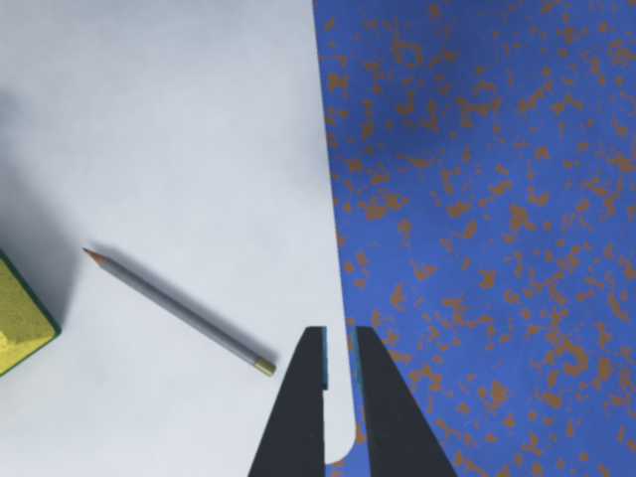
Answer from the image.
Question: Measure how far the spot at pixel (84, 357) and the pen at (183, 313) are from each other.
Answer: about 6.0 cm

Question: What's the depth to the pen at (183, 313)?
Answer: about 20.0 cm

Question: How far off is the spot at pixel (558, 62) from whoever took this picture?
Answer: about 28.0 cm

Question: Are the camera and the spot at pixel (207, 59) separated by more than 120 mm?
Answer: yes

